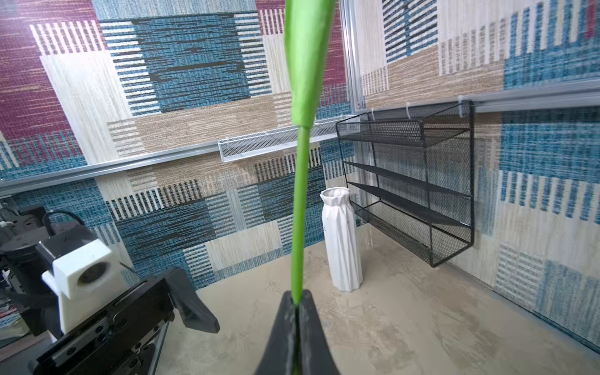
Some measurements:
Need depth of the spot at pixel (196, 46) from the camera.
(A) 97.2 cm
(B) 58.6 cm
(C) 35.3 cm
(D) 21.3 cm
B

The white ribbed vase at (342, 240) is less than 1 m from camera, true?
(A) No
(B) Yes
B

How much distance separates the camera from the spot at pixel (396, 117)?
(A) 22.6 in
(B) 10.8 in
A

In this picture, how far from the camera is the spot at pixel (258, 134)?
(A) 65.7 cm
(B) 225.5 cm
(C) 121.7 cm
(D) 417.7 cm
A

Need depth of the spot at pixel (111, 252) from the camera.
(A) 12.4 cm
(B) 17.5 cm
B

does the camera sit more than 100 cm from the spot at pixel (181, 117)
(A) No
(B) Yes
A

